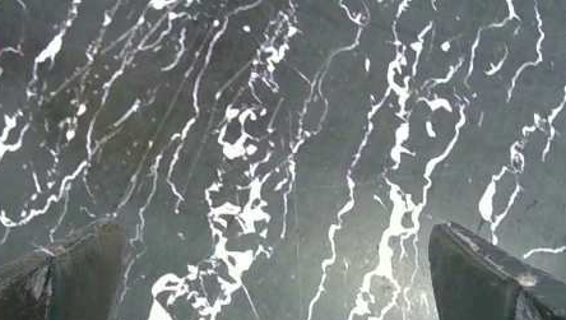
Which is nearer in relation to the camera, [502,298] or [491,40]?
[502,298]

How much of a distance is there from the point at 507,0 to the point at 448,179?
0.494ft

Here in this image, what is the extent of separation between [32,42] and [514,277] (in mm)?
475

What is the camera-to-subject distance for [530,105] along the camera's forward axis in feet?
1.257

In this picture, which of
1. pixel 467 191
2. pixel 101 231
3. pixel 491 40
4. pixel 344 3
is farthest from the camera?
pixel 344 3

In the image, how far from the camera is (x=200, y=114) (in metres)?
0.428

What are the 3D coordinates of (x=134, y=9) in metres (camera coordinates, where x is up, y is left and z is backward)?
(0.127, 0.125, -0.473)

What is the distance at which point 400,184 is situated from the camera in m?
0.381

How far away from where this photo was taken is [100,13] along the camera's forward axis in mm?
478

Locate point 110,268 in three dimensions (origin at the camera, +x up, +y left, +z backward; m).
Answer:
(-0.028, 0.044, -0.143)

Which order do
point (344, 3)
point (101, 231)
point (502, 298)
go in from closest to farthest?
point (502, 298), point (101, 231), point (344, 3)

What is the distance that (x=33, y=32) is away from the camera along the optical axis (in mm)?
484

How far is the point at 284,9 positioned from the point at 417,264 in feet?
0.740

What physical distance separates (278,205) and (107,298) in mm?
254

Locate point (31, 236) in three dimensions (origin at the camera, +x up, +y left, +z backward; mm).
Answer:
(-58, 188, -418)

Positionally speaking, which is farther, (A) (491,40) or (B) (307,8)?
(B) (307,8)

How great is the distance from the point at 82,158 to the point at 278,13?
0.192m

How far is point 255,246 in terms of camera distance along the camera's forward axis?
1.262ft

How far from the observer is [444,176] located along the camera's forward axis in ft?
1.238

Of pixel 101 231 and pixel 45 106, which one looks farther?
pixel 45 106

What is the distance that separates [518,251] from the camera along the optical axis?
1.155 feet

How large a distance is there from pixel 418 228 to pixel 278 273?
99 mm

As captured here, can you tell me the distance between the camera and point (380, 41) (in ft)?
1.383
